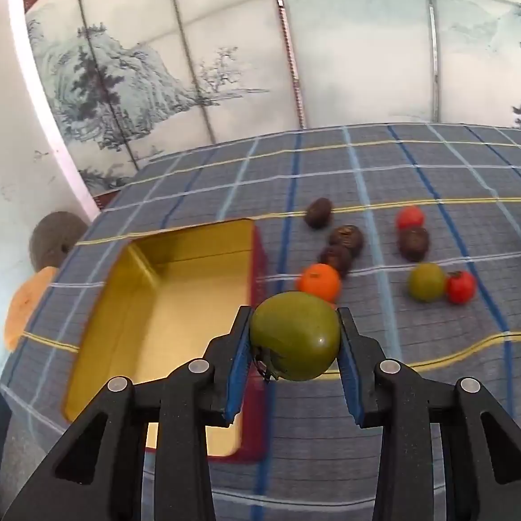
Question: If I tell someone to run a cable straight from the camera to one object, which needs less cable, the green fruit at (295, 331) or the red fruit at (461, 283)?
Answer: The green fruit.

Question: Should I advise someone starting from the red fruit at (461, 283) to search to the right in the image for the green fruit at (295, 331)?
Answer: No.

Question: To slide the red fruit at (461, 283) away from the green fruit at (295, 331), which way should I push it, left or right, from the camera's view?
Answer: Right.

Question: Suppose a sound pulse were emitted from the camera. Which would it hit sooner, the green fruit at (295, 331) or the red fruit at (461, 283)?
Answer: The green fruit.

